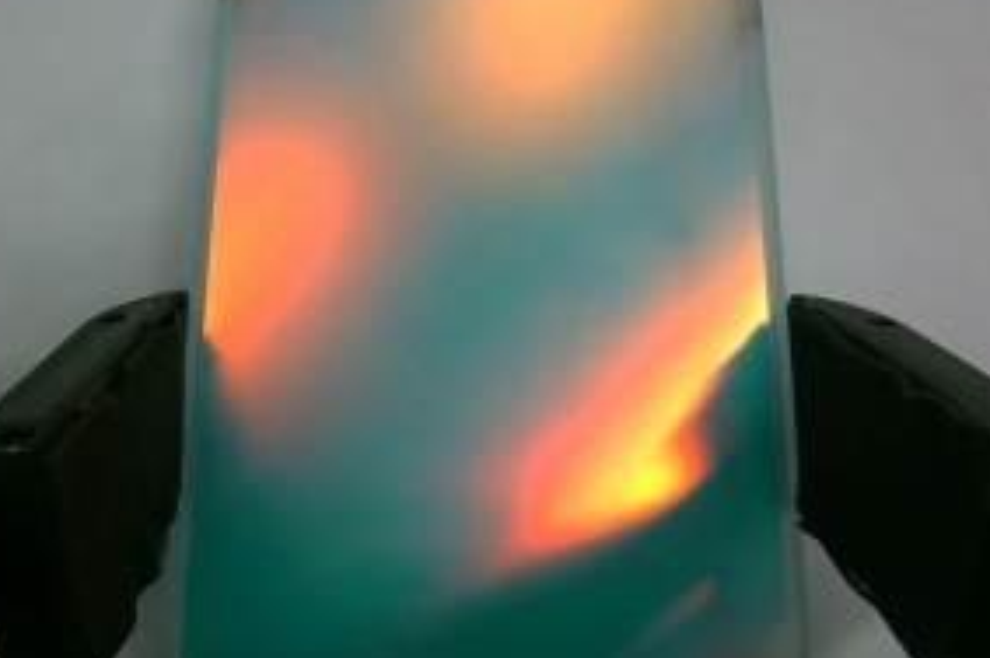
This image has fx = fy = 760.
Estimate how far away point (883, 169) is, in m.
0.116
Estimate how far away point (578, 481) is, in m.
0.080
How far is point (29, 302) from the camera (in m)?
0.108
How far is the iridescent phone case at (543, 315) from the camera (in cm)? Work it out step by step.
Actual size ≈ 6.4 cm
Endpoints: (204, 315), (774, 315)
Size in the image = 774 - 204 = 570 px
Depth = focal length · actual size / size in the image = 760 · 6.4 / 570 = 8.5 cm
